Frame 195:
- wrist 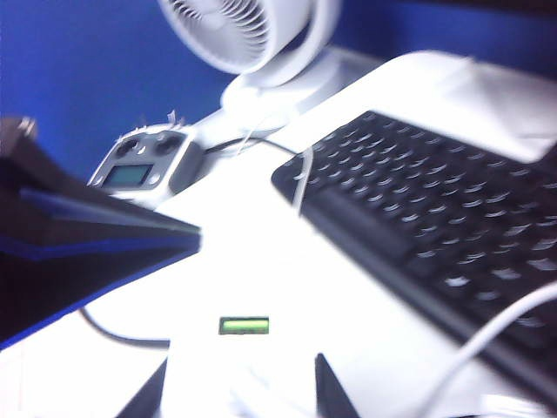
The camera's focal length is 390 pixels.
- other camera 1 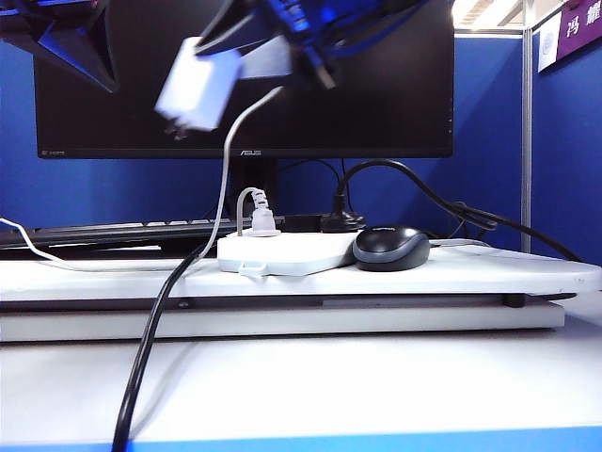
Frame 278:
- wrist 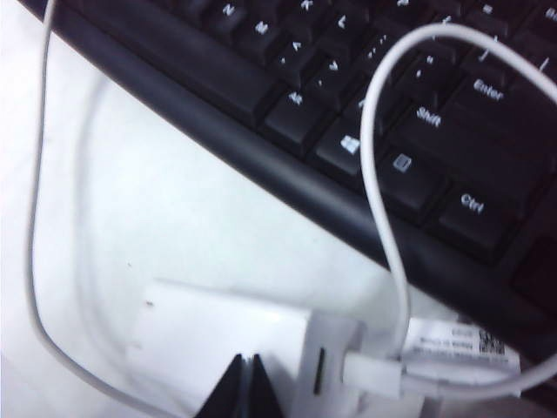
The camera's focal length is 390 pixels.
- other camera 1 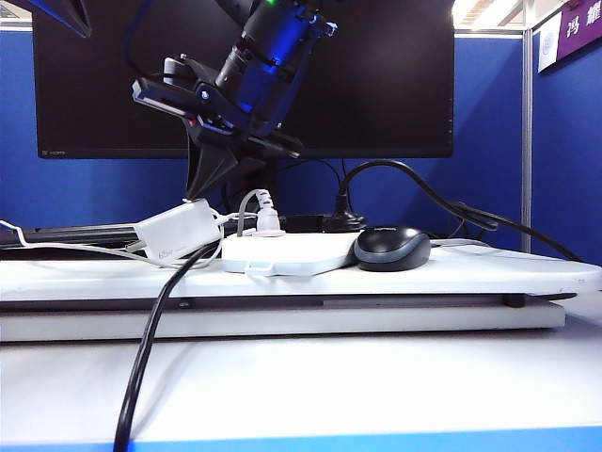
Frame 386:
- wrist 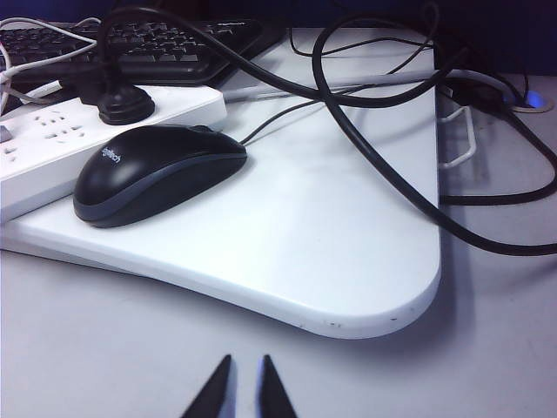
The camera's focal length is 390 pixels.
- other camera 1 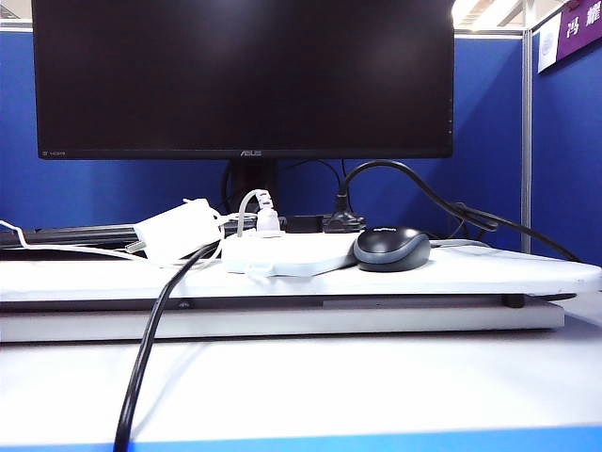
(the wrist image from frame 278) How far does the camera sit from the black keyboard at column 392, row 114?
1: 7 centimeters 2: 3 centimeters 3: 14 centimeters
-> 3
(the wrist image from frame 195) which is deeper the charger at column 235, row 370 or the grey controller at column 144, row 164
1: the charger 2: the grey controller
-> 2
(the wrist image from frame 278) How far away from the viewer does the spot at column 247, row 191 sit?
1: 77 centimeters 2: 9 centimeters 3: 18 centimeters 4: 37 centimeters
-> 3
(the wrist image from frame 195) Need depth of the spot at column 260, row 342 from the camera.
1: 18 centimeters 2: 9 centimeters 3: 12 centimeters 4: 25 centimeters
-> 2
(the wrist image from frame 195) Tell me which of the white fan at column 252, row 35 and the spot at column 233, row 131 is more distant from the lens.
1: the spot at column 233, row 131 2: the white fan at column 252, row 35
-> 1
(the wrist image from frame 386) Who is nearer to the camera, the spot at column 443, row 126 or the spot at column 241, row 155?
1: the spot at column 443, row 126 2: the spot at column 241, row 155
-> 2
